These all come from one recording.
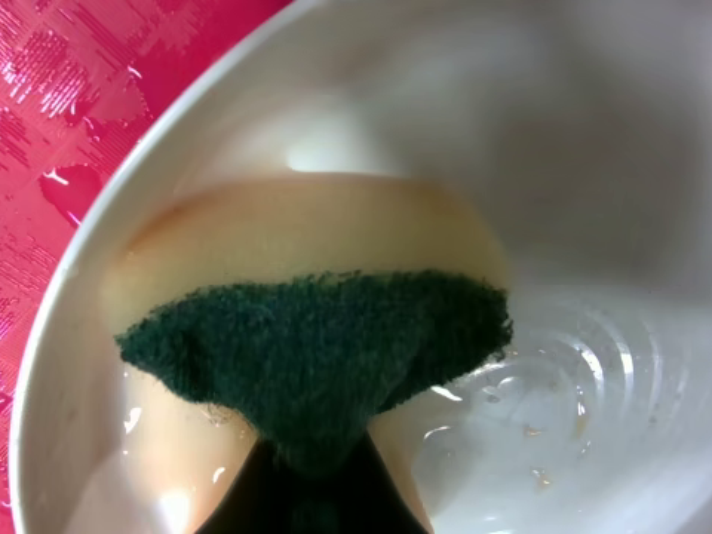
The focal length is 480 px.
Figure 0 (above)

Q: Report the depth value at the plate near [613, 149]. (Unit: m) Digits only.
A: 0.087
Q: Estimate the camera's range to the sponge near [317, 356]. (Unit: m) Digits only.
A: 0.072
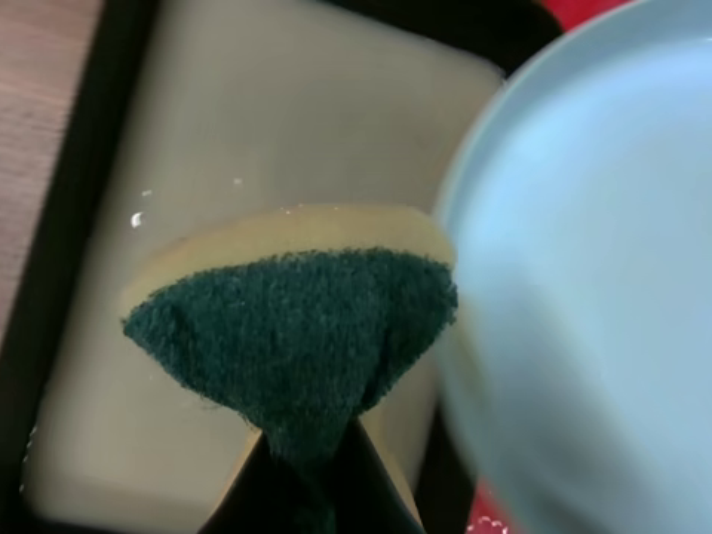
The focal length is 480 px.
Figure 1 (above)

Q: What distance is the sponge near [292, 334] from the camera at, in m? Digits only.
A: 0.071
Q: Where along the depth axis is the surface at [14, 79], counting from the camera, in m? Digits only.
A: 0.194
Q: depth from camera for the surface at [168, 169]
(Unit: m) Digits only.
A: 0.207
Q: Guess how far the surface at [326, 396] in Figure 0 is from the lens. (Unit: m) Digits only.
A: 0.073
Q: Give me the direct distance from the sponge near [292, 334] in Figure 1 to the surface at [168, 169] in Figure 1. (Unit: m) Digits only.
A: 0.163
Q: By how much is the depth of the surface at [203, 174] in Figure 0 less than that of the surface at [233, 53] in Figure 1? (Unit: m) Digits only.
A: 0.141
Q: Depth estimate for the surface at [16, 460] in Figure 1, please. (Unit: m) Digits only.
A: 0.184
